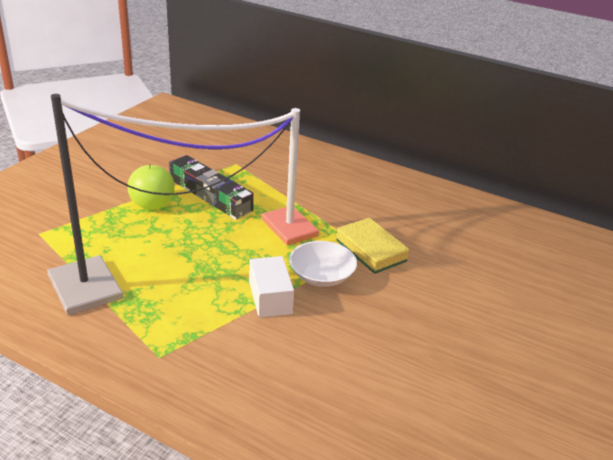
How far does the camera sit from the box seen at (216, 195)?
A. 128 cm
B. 202 cm
-> A
How far does the camera sit from the block seen at (271, 287)?
A. 64 cm
B. 104 cm
-> B
How far does the camera sit from the spot at (483, 153)?
A. 142 cm
B. 72 cm
-> A
How far does the camera sit from the sponge seen at (372, 245)?
A. 118 cm
B. 191 cm
-> A
